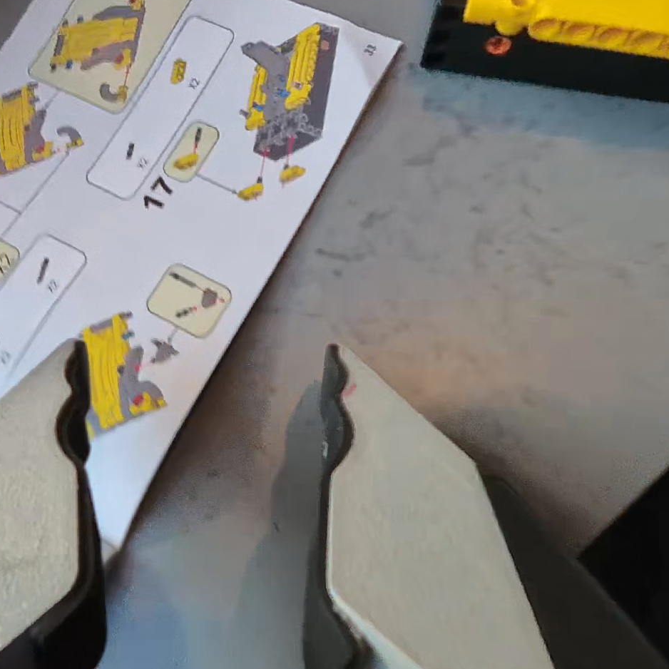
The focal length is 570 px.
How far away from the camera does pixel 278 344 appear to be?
0.177m

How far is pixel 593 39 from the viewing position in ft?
0.588

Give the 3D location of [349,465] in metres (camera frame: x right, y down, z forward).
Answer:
(0.002, 0.022, 0.095)

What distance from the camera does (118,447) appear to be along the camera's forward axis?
0.509 feet

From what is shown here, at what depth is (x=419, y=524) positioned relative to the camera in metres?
0.084

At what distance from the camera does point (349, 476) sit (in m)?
0.092

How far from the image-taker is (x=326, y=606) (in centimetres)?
6.9

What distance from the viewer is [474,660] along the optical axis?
0.216ft

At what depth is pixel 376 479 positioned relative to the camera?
0.301 feet

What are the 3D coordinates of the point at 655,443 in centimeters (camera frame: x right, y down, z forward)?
(8.3, 3.2, 17.7)

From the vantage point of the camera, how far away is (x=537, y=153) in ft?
0.657
